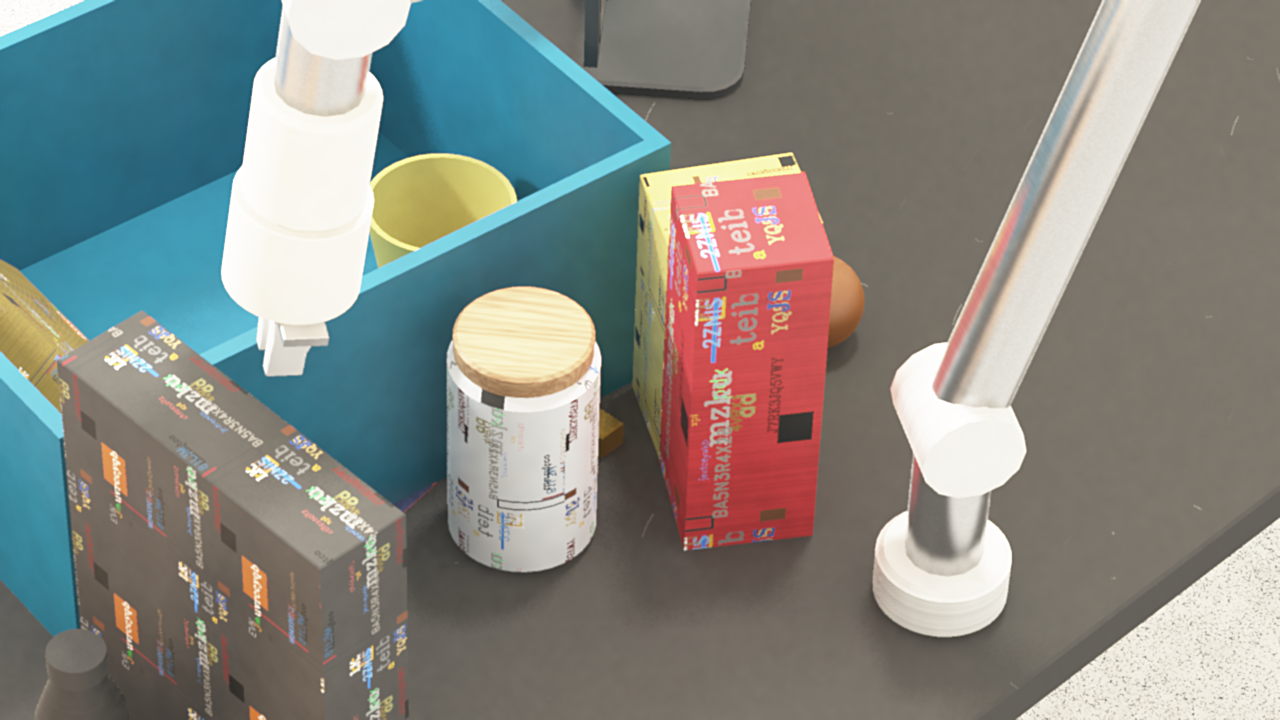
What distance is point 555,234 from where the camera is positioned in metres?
2.345

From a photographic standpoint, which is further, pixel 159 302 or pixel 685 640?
pixel 159 302

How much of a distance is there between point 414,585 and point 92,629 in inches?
8.40

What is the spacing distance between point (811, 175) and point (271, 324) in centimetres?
61.7

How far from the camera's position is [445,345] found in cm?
233.9

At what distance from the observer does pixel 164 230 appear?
100.48 inches

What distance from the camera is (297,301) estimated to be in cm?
204.4

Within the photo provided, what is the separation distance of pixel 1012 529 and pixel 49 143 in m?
0.603

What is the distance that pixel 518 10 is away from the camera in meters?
2.707

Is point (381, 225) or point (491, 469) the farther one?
point (381, 225)

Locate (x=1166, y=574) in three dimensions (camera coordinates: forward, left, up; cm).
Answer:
(236.8, -29.3, -12.0)

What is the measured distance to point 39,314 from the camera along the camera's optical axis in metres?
2.399

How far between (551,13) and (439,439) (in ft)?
1.381

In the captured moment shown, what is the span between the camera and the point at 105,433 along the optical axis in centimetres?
208.3

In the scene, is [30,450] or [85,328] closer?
[30,450]

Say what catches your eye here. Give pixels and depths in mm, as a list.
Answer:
- jar [522, 429]: 2272 mm

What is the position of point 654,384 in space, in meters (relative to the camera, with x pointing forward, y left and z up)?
(2.405, -0.008, -0.014)

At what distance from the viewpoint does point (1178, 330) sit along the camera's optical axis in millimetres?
2516
